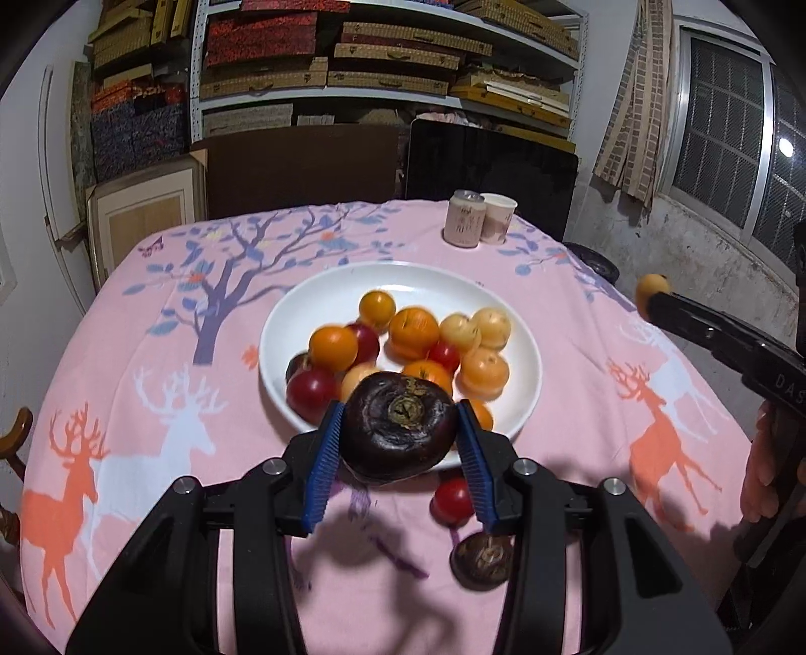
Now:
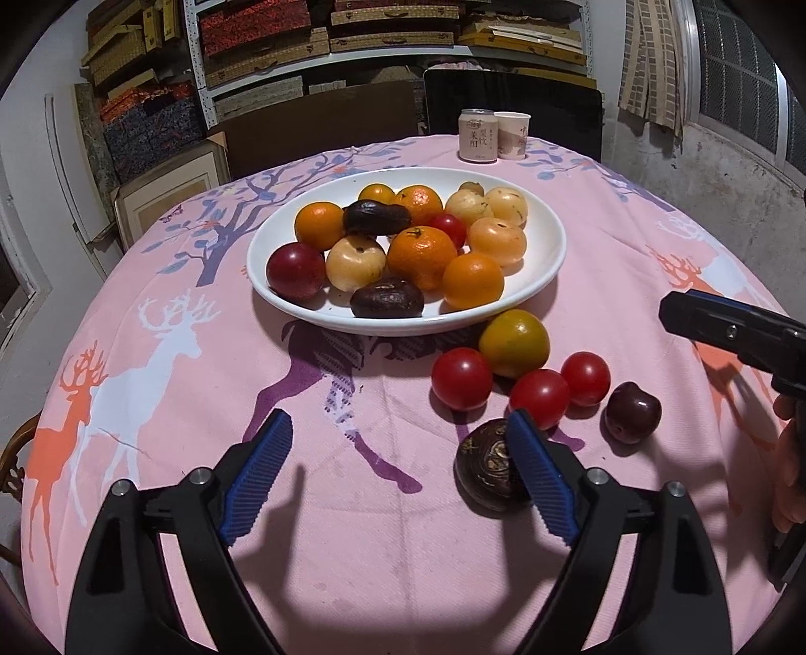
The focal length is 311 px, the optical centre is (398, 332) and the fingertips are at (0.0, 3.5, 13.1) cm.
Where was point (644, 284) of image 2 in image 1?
[599, 403]
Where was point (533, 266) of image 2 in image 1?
[513, 398]
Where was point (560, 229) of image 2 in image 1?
[538, 362]
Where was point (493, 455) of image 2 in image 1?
[482, 558]
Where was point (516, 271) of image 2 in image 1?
[498, 396]
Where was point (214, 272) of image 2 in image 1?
[211, 350]
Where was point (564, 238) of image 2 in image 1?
[541, 374]
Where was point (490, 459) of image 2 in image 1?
[479, 560]
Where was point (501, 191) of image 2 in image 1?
[491, 314]
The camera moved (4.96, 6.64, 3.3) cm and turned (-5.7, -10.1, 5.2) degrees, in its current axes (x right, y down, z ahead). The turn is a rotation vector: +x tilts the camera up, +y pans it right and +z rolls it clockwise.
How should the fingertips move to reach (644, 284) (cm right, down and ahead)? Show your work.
Match in image 1: (599, 403)
Lens distortion: too large to triangulate
Depth by eye ~ 19.6 cm
Right of the camera ~ 20.5 cm
Down from the camera ~ -4.0 cm
Offset = (right, down, depth) - fingertips = (20.5, -4.0, 19.6) - (0.0, 3.5, 13.1) = (20.5, -7.5, 6.5) cm
If I closed now, would that point be between the fingertips? no
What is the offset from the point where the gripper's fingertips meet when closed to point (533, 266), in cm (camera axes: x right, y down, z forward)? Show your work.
Match in image 1: (513, 398)
Lens distortion: too large to triangulate
Depth by eye ~ 20.8 cm
Right of the camera ~ 9.8 cm
Down from the camera ~ -4.8 cm
Offset = (right, down, depth) - fingertips = (9.8, -4.8, 20.8) - (0.0, 3.5, 13.1) = (9.8, -8.3, 7.7) cm
If I closed now, would that point be between the fingertips? no
